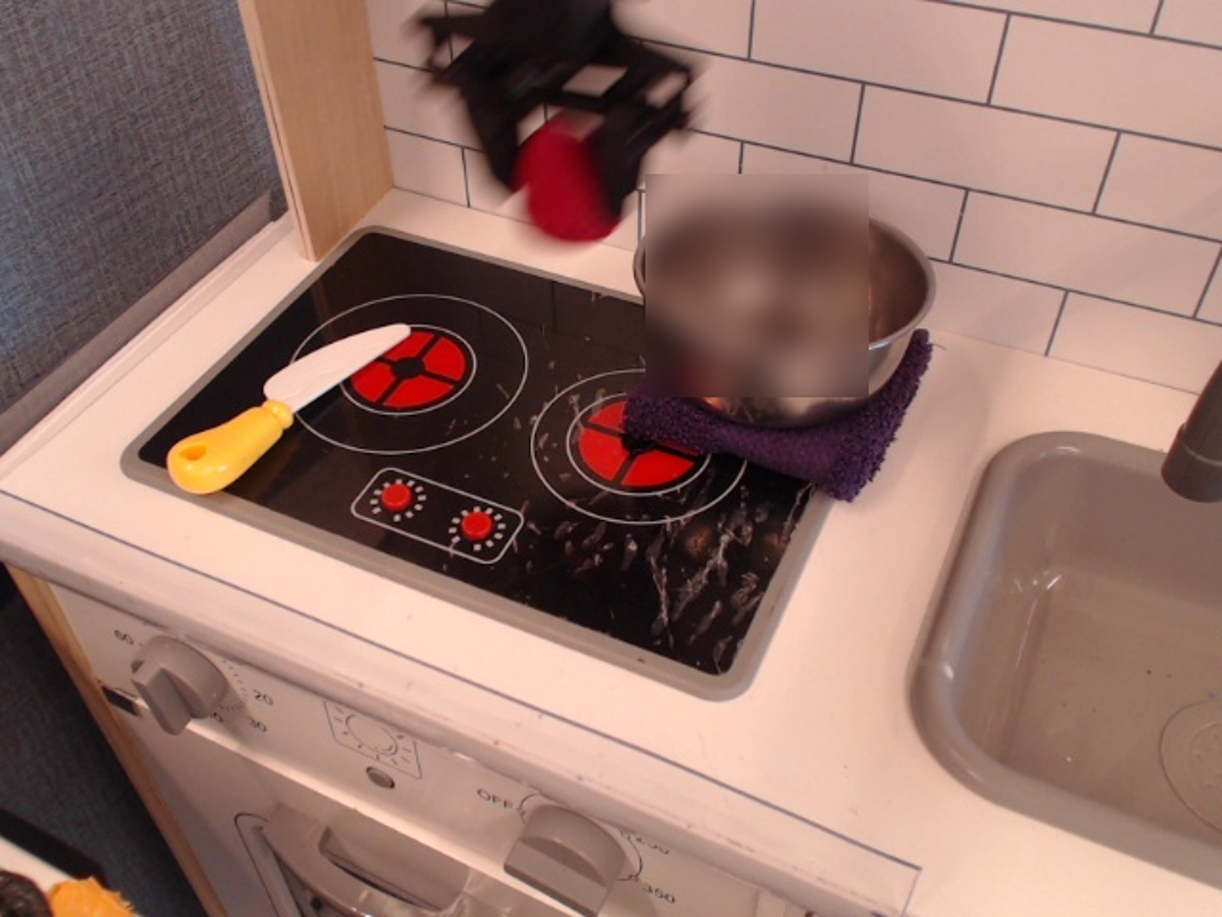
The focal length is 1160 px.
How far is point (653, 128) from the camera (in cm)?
40.5
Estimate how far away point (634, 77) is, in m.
0.40
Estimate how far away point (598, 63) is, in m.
0.39
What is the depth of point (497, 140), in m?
0.42
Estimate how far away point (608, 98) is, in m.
0.41
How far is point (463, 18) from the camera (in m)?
0.41
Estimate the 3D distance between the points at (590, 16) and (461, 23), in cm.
5.0
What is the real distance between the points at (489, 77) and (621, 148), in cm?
5.4
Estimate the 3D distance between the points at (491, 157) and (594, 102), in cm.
4.9
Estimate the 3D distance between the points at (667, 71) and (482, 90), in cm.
6.9
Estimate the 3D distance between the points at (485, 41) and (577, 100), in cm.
3.7
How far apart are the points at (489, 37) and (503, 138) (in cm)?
3.9
